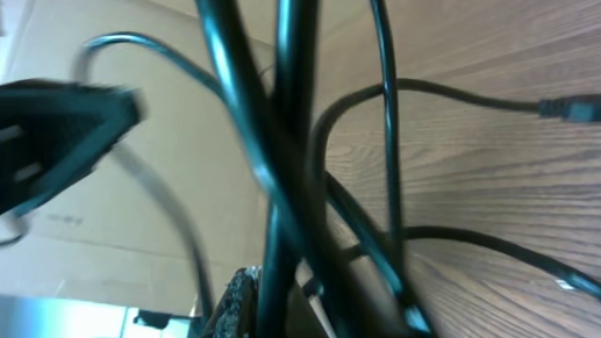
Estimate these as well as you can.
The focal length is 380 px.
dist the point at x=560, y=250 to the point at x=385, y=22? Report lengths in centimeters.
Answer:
39 cm
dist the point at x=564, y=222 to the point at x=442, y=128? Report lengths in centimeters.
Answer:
16 cm
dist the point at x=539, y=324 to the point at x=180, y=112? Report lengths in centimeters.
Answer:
87 cm
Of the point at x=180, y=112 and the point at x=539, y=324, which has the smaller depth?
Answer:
The point at x=539, y=324
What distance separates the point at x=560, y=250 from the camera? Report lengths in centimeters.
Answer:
28 cm
